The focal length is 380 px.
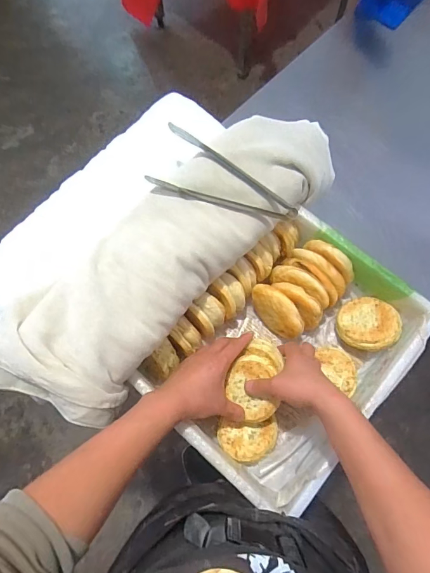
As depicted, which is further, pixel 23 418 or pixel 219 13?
pixel 219 13

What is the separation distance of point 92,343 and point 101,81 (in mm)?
1910

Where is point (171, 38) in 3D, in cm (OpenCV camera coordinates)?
(-23.0, -131.3, 200.4)

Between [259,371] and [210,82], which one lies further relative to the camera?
[210,82]

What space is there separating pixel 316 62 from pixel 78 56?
1.533m

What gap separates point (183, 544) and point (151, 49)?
2186 millimetres

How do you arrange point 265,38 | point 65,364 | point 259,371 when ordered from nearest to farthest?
point 65,364 → point 259,371 → point 265,38

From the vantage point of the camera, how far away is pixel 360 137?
3.020 ft

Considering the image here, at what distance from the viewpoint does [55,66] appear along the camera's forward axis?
2000 millimetres

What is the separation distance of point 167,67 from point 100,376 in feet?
6.176

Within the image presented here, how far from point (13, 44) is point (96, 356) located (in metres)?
2.261

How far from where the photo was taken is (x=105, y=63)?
1.963 m

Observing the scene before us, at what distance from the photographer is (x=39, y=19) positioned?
2022 millimetres

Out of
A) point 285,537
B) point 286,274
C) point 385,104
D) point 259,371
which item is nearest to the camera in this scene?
point 285,537

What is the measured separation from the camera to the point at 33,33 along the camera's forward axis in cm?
202.8

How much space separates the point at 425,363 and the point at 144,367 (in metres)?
1.234

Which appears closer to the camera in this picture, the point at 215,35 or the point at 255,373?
the point at 255,373

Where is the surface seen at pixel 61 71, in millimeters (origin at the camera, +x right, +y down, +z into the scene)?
(-803, -1128, 1986)

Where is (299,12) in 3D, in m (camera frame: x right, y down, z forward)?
(0.422, -1.363, 1.886)

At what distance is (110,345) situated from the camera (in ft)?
1.698

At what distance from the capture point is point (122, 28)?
200.2 cm

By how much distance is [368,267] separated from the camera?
642 mm

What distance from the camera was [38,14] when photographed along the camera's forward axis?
2.019 m
